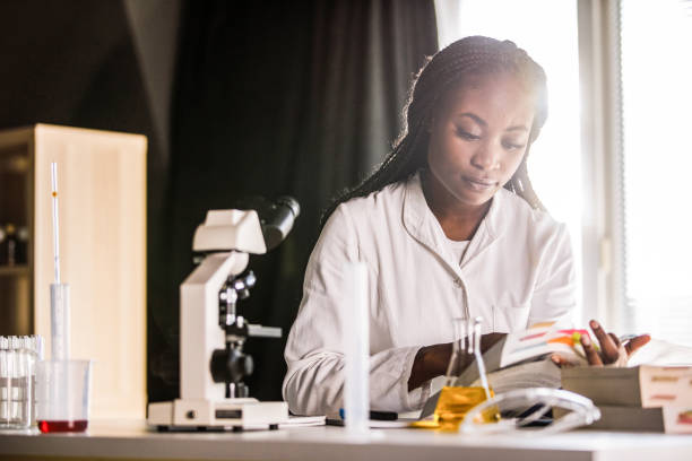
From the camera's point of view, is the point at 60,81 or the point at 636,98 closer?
the point at 636,98

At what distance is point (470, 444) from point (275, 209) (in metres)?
1.44

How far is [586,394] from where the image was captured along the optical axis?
4.85ft

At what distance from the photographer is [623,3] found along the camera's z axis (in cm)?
228

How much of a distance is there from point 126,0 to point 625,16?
1.65 m

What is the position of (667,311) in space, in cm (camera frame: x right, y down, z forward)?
(77, 19, 215)

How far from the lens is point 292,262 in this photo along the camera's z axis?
2.38 m

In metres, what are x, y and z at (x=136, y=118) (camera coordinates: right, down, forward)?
(-0.67, -0.36, 2.86)

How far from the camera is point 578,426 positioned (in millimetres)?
1427

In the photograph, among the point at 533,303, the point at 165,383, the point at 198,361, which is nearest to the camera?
the point at 198,361

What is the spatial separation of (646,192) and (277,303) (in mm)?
981

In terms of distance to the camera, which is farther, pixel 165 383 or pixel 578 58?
pixel 165 383

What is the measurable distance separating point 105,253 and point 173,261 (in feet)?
1.75

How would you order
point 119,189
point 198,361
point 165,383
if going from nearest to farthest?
point 198,361 < point 165,383 < point 119,189

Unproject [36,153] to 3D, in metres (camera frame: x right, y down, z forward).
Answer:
(-1.13, -0.28, 3.29)

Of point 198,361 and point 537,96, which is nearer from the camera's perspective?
point 198,361

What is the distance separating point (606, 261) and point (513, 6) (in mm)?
676

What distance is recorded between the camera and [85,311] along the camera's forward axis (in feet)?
10.1

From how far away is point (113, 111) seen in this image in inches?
116

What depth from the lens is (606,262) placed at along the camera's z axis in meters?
2.19

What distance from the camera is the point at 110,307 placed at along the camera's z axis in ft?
10.0

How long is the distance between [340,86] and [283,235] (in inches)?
17.3

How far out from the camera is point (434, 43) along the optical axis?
2.27 meters
